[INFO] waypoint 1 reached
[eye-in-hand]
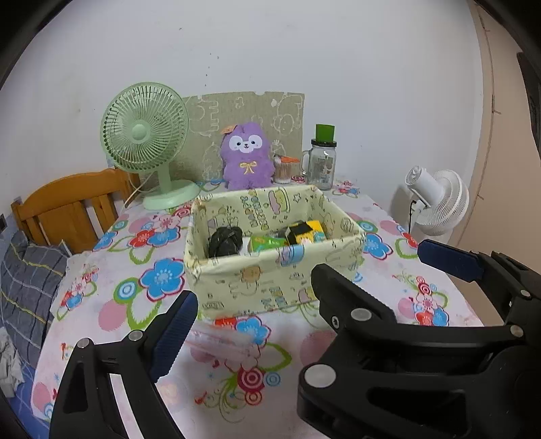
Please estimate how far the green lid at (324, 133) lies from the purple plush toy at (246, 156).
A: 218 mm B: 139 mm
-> A
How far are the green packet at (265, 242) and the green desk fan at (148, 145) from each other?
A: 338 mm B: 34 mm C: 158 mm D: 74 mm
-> A
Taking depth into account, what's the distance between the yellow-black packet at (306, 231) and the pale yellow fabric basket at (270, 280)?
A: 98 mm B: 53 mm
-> A
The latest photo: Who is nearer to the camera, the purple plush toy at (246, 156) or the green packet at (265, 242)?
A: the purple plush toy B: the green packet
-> B
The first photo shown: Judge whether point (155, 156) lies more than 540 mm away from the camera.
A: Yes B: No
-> B
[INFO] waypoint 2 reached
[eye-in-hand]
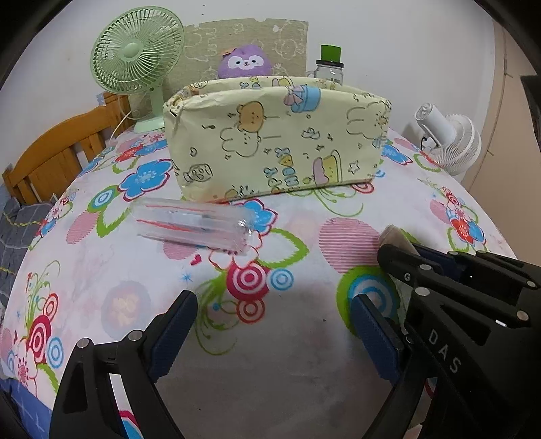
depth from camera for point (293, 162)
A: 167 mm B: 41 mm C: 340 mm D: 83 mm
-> A
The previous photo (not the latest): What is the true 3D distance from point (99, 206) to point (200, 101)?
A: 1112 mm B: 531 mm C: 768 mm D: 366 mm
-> B
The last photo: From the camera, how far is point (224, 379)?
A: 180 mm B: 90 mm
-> B
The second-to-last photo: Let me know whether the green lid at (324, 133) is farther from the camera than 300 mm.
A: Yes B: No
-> A
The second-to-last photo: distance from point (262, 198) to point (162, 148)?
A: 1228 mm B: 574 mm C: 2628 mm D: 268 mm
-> D
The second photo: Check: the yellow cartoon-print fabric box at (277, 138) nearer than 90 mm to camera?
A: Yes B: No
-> B
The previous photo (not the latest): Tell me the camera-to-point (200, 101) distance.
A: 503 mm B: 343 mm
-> A
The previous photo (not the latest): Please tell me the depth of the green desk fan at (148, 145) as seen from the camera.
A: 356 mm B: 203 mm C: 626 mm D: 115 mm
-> A
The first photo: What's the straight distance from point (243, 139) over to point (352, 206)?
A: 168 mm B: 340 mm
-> B
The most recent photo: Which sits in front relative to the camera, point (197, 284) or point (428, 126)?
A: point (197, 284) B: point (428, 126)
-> A
